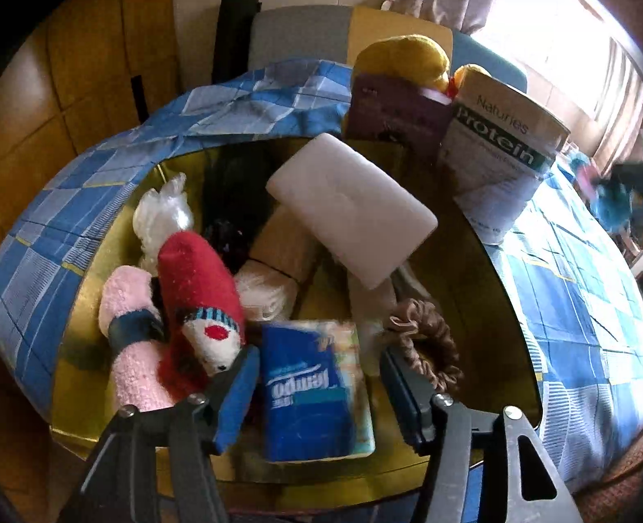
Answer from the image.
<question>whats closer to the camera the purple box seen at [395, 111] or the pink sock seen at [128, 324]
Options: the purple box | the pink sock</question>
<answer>the pink sock</answer>
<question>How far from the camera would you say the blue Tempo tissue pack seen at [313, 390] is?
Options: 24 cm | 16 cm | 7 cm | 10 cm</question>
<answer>10 cm</answer>
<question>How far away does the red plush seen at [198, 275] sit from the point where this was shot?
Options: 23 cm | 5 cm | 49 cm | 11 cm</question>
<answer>11 cm</answer>
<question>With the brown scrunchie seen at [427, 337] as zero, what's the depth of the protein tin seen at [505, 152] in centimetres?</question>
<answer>3 cm.</answer>
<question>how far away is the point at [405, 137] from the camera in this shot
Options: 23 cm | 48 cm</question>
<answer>23 cm</answer>
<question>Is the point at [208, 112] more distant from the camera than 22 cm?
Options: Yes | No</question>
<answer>Yes</answer>
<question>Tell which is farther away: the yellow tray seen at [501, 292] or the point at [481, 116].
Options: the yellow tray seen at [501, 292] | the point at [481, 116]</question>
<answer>the point at [481, 116]</answer>
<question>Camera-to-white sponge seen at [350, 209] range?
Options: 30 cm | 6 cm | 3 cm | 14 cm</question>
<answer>14 cm</answer>
